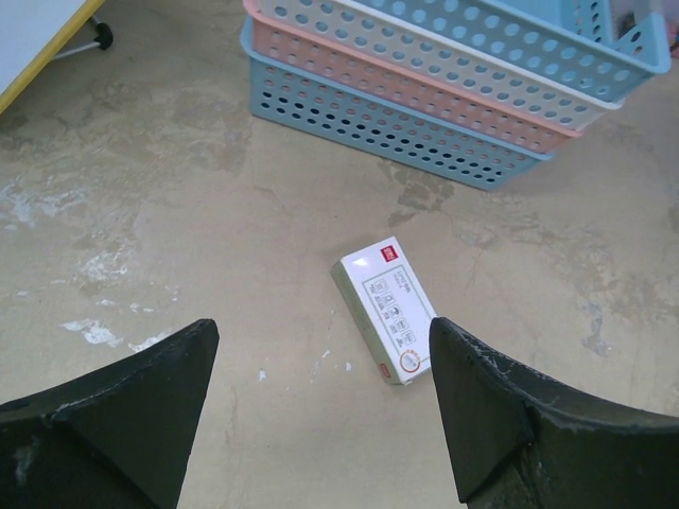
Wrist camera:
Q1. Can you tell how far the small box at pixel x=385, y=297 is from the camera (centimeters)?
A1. 33.8 centimeters.

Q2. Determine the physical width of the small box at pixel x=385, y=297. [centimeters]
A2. 6.2 centimeters.

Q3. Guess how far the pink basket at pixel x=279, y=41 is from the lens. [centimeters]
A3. 30.6 centimeters.

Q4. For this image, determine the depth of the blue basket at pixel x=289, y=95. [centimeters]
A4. 36.0 centimeters.

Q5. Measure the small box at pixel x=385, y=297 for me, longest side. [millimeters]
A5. 110 millimeters.

